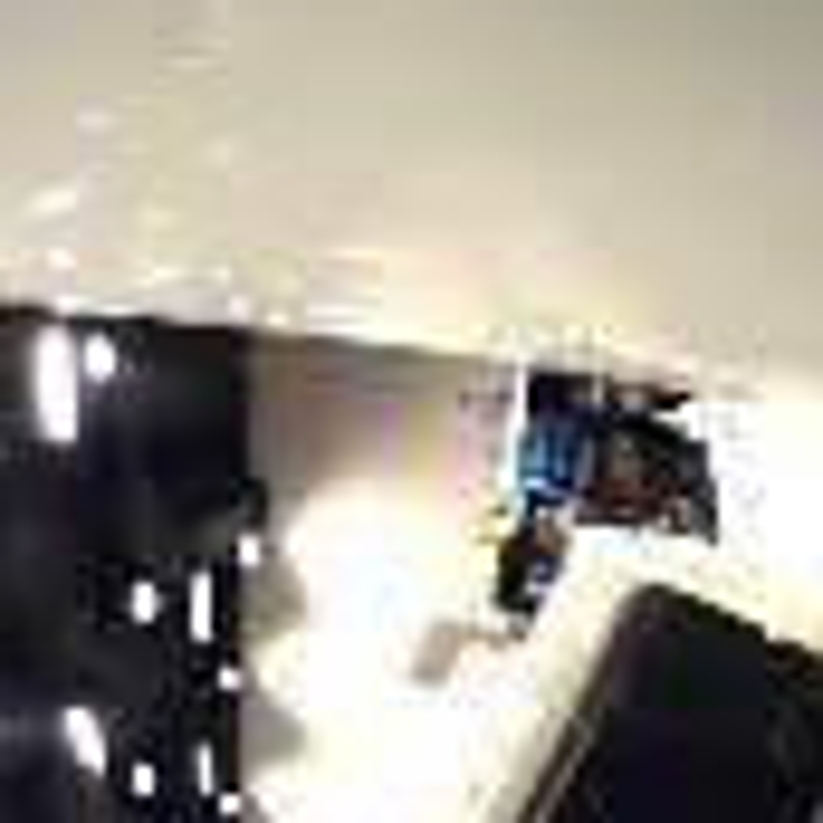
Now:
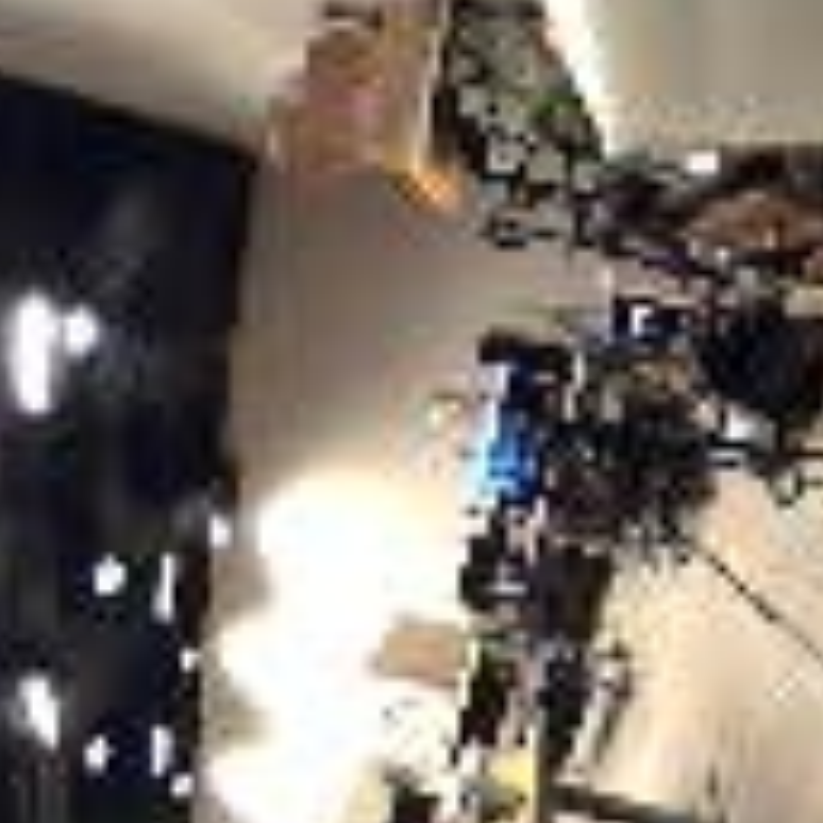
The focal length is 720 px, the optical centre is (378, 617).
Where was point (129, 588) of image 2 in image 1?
[165, 613]
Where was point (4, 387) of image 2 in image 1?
[28, 416]
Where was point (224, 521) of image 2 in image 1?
[254, 541]
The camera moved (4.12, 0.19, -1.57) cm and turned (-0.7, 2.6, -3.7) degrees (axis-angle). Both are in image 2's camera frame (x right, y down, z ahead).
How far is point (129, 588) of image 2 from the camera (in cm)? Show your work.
Same point in image 1: (165, 613)
Lens distortion: small
With the camera's turn undone = (165, 613) rotated by (0.7, -2.6, 3.7) degrees = (130, 589)
Parallax in x = 130 - 129 = 1 px, too small to triangulate
Depth by eye ≈ 550.9 cm
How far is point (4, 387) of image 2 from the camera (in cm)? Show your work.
Same point in image 1: (28, 416)
Lens distortion: too large to triangulate
Depth by eye ≈ 384.8 cm
